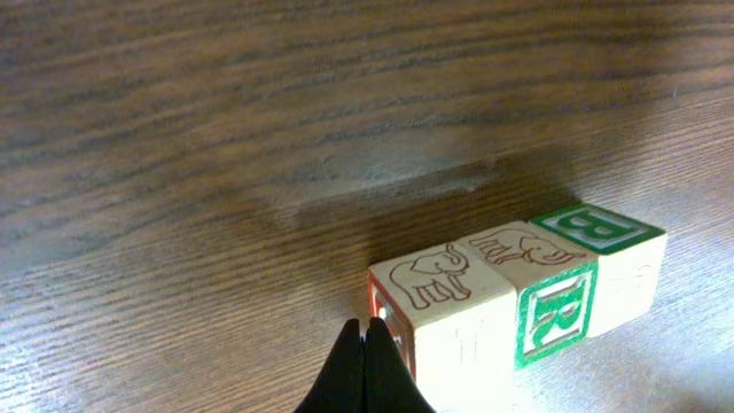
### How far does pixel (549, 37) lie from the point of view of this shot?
111mm

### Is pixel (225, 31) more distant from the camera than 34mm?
yes

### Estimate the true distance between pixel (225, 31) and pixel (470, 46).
64mm

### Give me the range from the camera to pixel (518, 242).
117mm

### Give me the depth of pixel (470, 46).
102mm

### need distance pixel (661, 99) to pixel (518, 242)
83mm

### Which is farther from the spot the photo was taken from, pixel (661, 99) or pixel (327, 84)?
pixel (661, 99)

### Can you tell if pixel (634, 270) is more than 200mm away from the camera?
no

